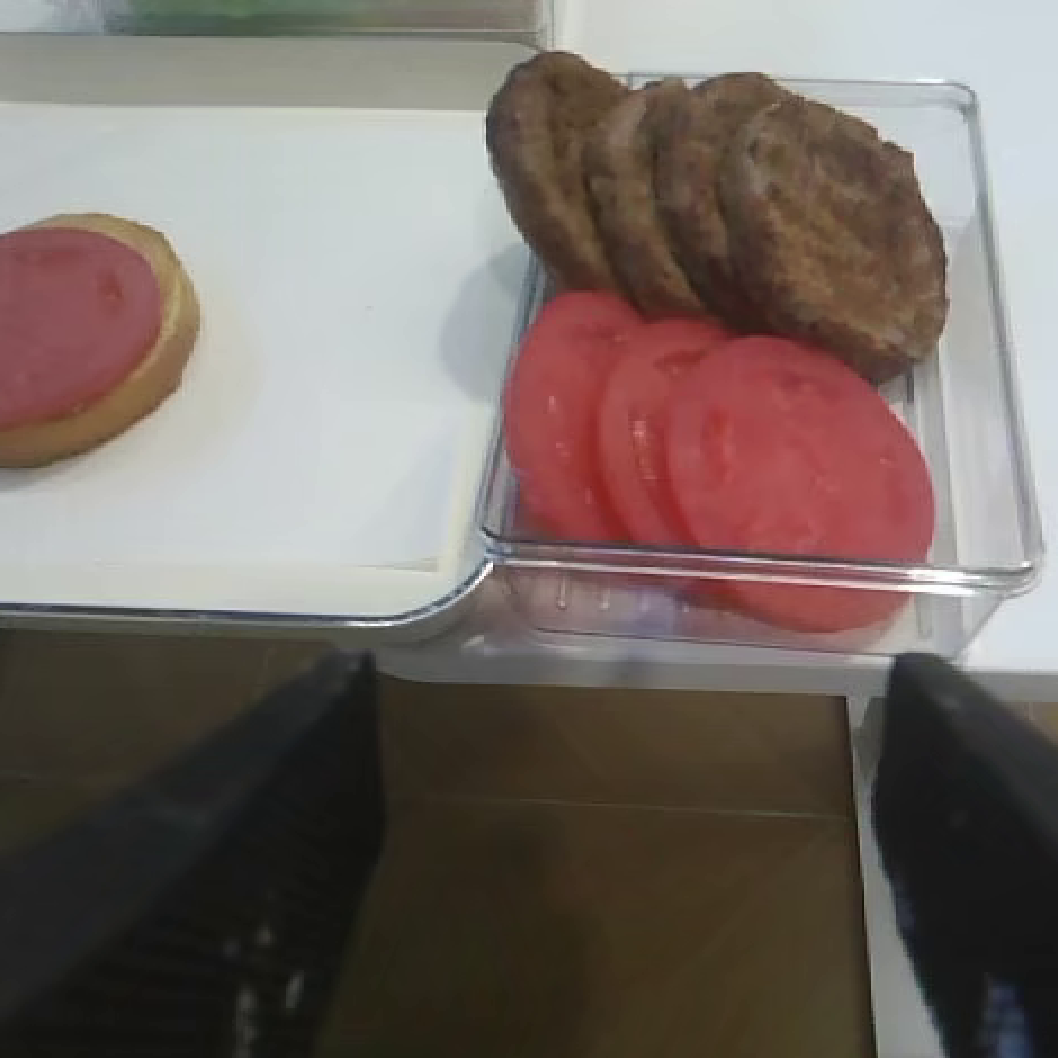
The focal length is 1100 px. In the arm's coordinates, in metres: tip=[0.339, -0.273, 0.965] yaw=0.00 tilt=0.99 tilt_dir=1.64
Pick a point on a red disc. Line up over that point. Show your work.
Red disc: at (30, 320)
Spot straight below the gripper: (693, 1002)
Gap right in the image ≈ -0.193 m
Gap up in the image ≈ 0.187 m
Image right, in the arm's axes = (cos(yaw), sin(yaw)) = (cos(0.00), sin(0.00)) = (1.000, 0.000)
Image up, in the arm's axes = (-sin(yaw), cos(yaw)) = (0.000, 1.000)
Move = gap right · image right + gap up · image up = -0.193 · (1.000, 0.000) + 0.187 · (0.000, 1.000) = (-0.193, 0.187) m
New position = tip + move = (0.339, -0.273) + (-0.193, 0.187) = (0.146, -0.086) m
Length of the move = √((-0.193)² + 0.187²) = 0.269 m
Already lined up (within 0.02 m)? 0.269 ≥ 0.02, so no
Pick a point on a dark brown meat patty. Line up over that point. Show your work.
Dark brown meat patty: at (620, 145)
Spot straight below the gripper: (693, 1002)
Gap right in the image ≈ -0.012 m
Gap up in the image ≈ 0.218 m
Image right, in the arm's axes = (cos(yaw), sin(yaw)) = (cos(0.00), sin(0.00)) = (1.000, 0.000)
Image up, in the arm's axes = (-sin(yaw), cos(yaw)) = (0.000, 1.000)
Move = gap right · image right + gap up · image up = -0.012 · (1.000, 0.000) + 0.218 · (0.000, 1.000) = (-0.012, 0.218) m
New position = tip + move = (0.339, -0.273) + (-0.012, 0.218) = (0.327, -0.055) m
Length of the move = √((-0.012)² + 0.218²) = 0.218 m
Already lined up (within 0.02 m)? 0.218 ≥ 0.02, so no
